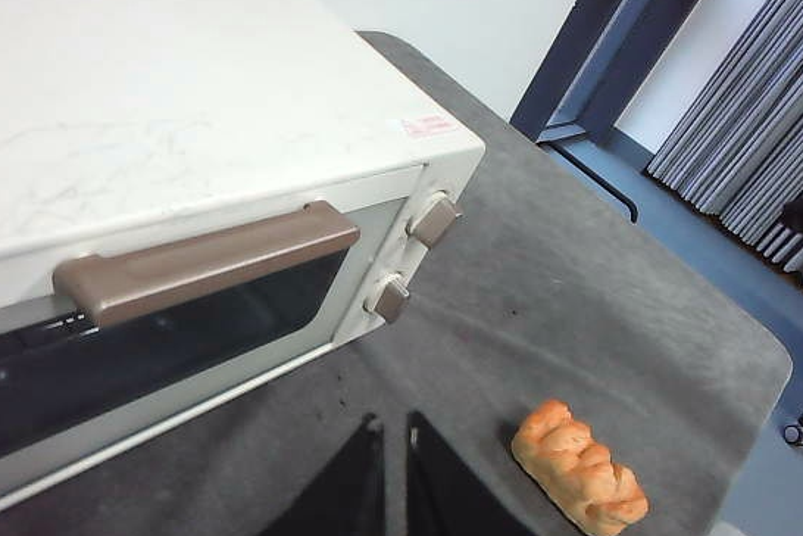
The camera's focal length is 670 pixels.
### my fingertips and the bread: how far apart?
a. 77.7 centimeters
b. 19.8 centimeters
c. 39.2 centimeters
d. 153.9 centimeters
c

